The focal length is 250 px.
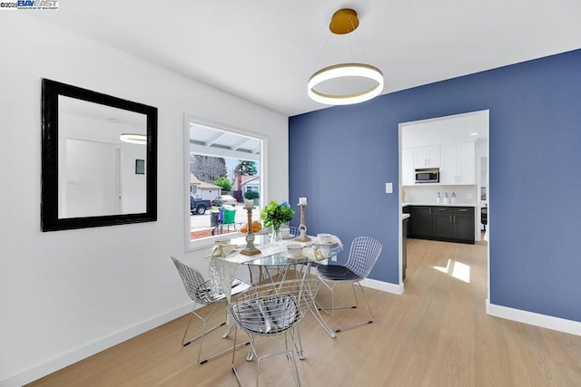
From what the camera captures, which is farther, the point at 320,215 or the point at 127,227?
the point at 320,215

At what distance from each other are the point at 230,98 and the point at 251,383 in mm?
3077

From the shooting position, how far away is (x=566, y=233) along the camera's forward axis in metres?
2.33

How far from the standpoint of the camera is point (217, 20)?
1.86 meters

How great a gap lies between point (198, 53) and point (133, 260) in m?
2.05

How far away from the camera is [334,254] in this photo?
2170 millimetres

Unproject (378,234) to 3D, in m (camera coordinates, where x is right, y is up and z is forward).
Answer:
(1.22, -0.57, 3.42)

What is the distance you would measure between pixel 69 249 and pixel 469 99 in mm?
4153

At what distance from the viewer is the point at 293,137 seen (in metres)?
4.30

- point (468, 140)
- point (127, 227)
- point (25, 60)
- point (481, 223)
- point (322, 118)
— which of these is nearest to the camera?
point (25, 60)

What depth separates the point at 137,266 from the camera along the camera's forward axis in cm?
236

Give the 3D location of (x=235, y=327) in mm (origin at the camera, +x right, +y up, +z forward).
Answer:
(-500, -1223, 2244)

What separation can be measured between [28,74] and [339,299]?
3.53 m

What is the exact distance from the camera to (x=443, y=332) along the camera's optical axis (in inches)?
91.3

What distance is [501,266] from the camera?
2.62 meters

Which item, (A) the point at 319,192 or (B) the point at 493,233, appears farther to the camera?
(A) the point at 319,192

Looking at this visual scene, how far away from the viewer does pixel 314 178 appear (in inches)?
159

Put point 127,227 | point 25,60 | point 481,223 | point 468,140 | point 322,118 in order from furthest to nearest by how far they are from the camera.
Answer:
point 481,223 → point 468,140 → point 322,118 → point 127,227 → point 25,60

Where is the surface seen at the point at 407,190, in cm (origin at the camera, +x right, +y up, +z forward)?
(328, 8, 692)

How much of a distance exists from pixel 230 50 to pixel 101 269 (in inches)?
88.9

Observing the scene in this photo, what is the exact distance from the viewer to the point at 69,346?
1949mm

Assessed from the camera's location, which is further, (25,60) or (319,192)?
(319,192)

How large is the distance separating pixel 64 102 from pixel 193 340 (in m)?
2.26
